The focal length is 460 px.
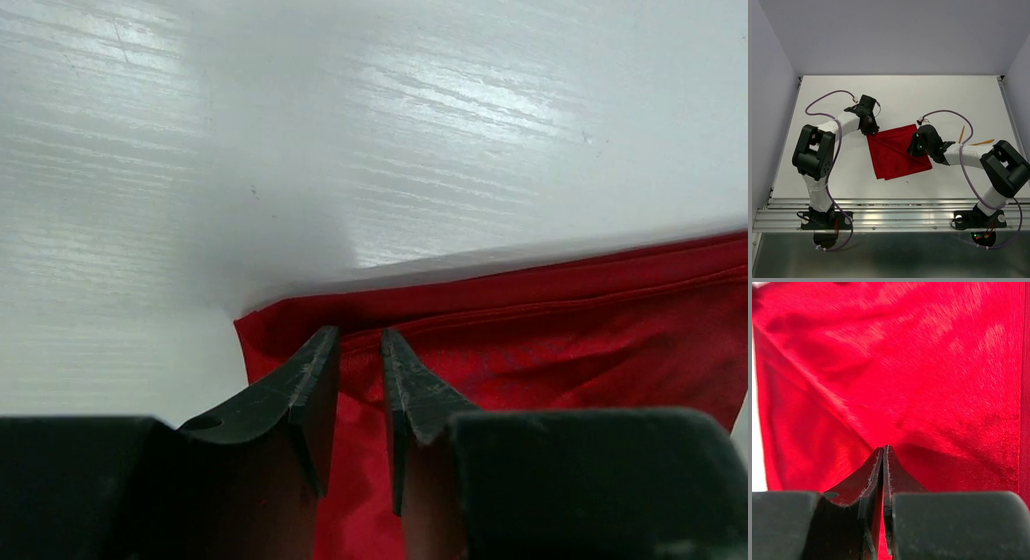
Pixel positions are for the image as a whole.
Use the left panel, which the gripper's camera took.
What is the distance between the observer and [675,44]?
0.522 feet

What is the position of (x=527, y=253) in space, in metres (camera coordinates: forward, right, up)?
(0.180, 0.059, 0.013)

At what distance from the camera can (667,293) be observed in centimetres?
20.1

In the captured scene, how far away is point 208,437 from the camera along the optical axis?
6.4 centimetres

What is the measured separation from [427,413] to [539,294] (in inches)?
4.73

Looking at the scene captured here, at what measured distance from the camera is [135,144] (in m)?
0.133

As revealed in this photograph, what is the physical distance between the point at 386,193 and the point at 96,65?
0.298 ft

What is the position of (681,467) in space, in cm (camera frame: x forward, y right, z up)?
(3.2, 2.1, -1.3)

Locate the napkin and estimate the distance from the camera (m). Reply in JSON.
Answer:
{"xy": [561, 332], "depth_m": 0.196}

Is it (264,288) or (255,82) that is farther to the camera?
(264,288)

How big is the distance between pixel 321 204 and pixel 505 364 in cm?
10.4

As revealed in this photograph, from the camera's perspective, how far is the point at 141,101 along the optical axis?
12.8 centimetres

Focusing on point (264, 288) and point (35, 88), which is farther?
point (264, 288)

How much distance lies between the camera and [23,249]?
13.7 cm

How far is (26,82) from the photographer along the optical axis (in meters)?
0.121

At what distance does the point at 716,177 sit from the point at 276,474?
8.18 inches

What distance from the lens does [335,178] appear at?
15.1cm
